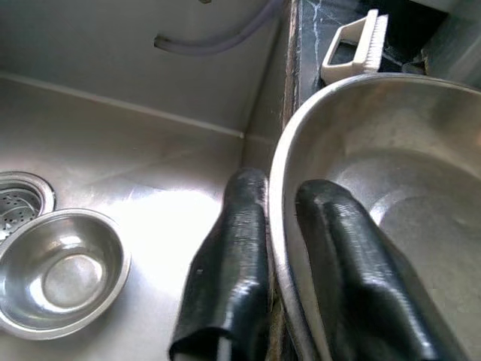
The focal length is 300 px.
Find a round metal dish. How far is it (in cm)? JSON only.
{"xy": [27, 197], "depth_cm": 37.0}
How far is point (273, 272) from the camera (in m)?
0.072
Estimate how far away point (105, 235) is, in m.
0.328
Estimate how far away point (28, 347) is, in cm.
28.8
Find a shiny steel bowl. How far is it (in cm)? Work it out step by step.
Position in the image: (65, 262)
Endpoints: (65, 210), (65, 335)
Span in the image = 335 - 210 = 125 px
True span ≈ 12.6 cm
Distance from the camera = focal length * true span / span in the image = 300 * 12.6 / 125 = 30.2 cm
